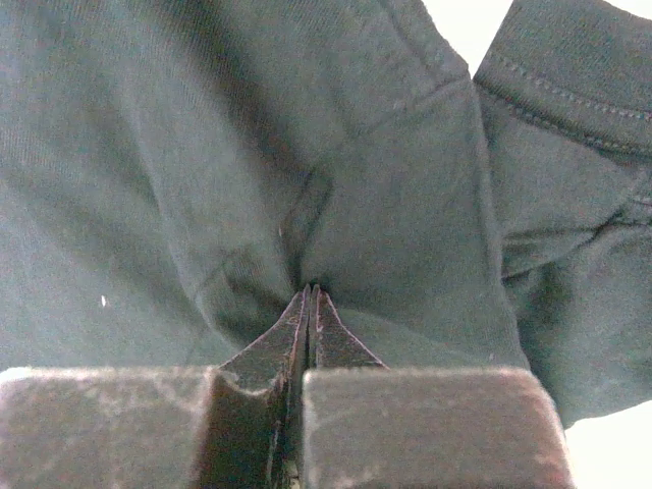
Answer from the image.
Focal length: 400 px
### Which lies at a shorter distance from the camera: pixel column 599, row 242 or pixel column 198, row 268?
pixel column 599, row 242

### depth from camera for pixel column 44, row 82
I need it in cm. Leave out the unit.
12.0

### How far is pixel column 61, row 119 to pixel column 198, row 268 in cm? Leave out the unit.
6.4

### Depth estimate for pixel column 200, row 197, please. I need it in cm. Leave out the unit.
12.8

